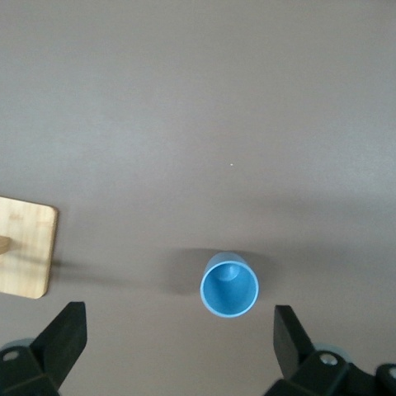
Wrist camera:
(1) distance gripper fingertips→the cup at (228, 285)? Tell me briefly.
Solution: Roughly 372 millimetres.
